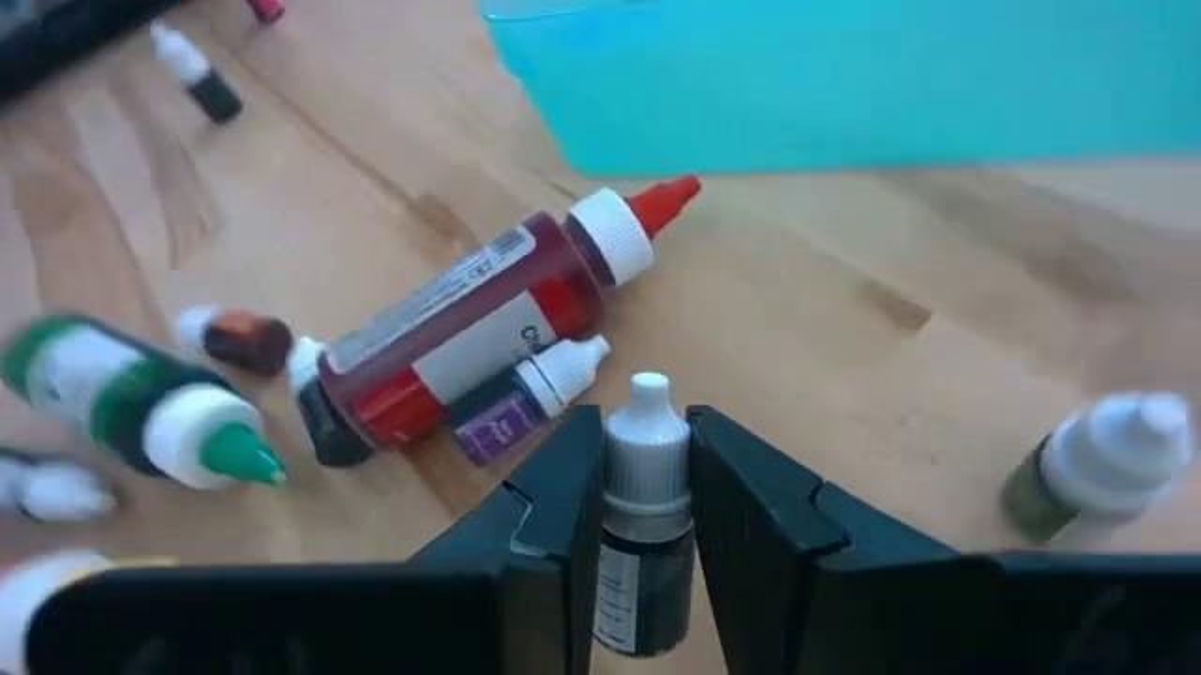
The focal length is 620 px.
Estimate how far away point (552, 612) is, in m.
0.044
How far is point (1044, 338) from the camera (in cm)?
15.4
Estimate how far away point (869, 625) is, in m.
0.052
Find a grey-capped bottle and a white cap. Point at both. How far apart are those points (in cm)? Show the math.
Grey-capped bottle: at (1108, 460), depth ≈ 10.2 cm
White cap: at (648, 422), depth ≈ 9.8 cm
Offset in the image plane ≈ 7.9 cm
Depth offset = 10.2 - 9.8 = 0.4 cm
Total distance = √(offset in the image plane² + depth offset²) = √(7.9² + 0.4²) = 7.9 cm
